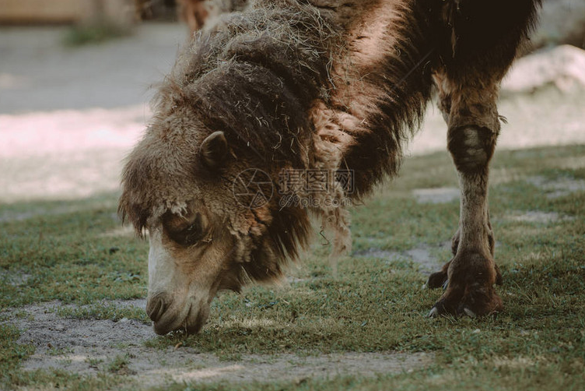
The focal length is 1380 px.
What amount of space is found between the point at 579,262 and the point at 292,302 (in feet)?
6.28

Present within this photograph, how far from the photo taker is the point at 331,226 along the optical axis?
22.5 feet

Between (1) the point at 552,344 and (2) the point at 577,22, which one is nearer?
(1) the point at 552,344

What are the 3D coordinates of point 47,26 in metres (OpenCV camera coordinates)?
(-7.26, -5.01, 40.74)

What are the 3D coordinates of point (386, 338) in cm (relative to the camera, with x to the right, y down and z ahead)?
(45, 69, 662)

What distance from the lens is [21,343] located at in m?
7.01

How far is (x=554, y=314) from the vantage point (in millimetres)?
7017

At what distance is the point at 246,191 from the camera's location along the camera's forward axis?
6680 mm

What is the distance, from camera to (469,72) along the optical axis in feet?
25.0

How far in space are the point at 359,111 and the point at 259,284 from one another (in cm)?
106

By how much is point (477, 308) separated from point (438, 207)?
16.4ft

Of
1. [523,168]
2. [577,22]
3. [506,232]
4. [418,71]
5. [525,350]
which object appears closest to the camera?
[525,350]

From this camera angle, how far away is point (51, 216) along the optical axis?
1319 cm

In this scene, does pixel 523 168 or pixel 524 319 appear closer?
pixel 524 319

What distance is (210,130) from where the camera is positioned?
658 centimetres

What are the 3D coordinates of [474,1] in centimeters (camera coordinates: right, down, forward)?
(94, -101, 713)

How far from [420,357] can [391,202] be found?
21.9 ft

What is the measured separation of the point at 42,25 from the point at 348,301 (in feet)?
112

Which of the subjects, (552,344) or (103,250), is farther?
(103,250)

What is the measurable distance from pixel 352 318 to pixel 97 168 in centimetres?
1156

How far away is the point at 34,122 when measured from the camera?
80.2 ft

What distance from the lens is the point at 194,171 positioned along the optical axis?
21.3 ft

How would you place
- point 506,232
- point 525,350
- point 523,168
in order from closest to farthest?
point 525,350, point 506,232, point 523,168
